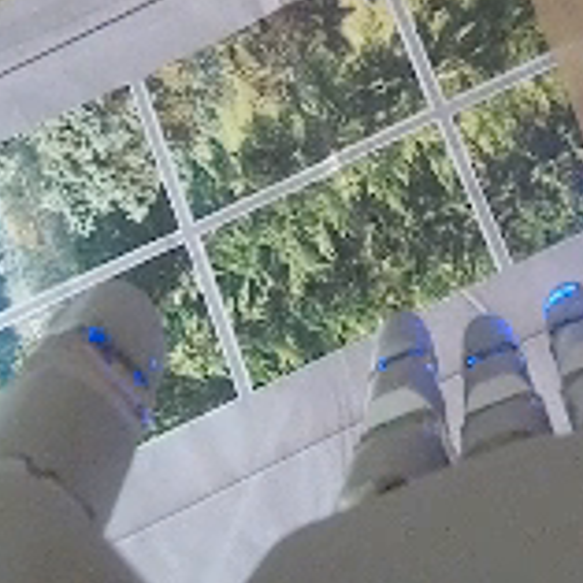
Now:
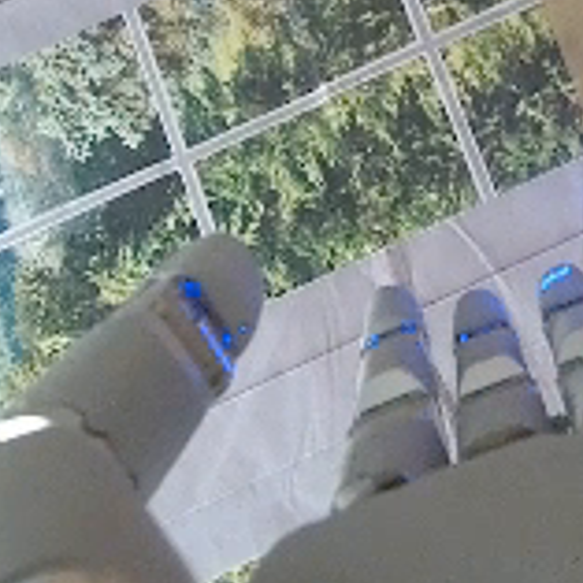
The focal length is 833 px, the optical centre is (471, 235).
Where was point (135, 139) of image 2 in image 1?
[140, 212]
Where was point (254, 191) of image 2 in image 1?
[263, 264]
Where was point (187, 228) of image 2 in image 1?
[194, 303]
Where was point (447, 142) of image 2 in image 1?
[461, 211]
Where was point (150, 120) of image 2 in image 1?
[155, 192]
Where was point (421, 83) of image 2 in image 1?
[433, 150]
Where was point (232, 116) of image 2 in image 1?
[239, 187]
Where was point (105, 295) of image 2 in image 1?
hidden
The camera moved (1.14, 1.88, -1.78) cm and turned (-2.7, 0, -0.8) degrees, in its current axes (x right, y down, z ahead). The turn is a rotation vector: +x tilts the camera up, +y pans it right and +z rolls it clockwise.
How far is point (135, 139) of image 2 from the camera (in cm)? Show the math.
Match in image 1: (140, 212)
Lens distortion: small, but non-square pixels can throw off triangulation
Depth ≈ 62.3 cm
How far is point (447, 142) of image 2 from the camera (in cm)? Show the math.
Match in image 1: (461, 211)
Lens distortion: small, but non-square pixels can throw off triangulation
Depth ≈ 61.5 cm
